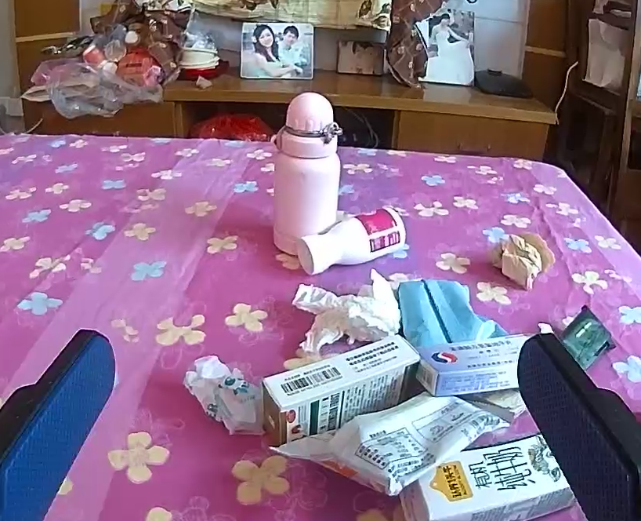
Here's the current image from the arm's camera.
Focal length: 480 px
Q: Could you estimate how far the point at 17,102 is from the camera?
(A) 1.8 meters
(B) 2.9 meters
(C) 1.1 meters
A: A
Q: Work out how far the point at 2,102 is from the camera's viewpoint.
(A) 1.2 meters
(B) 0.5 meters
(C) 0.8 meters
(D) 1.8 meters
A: D
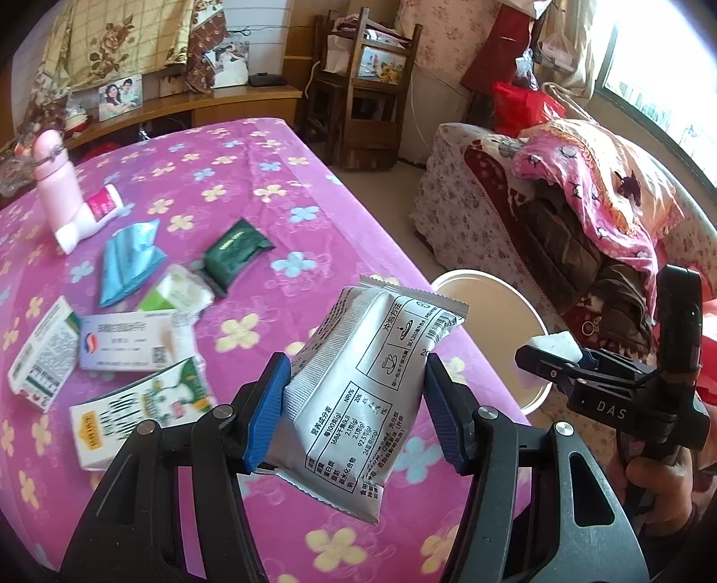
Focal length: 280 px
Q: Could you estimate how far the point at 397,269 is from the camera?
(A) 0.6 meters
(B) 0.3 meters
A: B
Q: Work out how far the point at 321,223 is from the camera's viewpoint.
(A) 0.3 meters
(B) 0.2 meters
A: A
